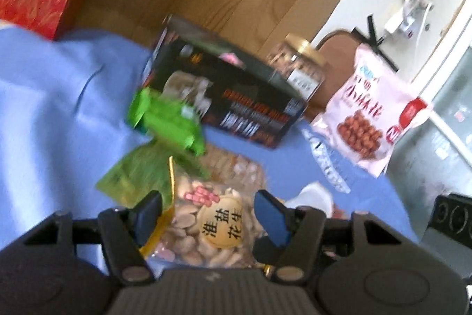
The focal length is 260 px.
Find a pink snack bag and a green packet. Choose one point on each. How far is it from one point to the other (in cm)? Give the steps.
Pink snack bag: pixel (376, 107), depth ≈ 47.4 cm
Green packet: pixel (170, 120), depth ≈ 24.0 cm
Offset across the image ≈ 39.0 cm
Depth offset = 47.4 - 24.0 = 23.4 cm
Total distance = √(offset across the image² + depth offset²) = √(39.0² + 23.4²) = 45.5 cm
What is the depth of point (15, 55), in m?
0.199
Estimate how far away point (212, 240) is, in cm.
15.0
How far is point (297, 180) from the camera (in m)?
0.328
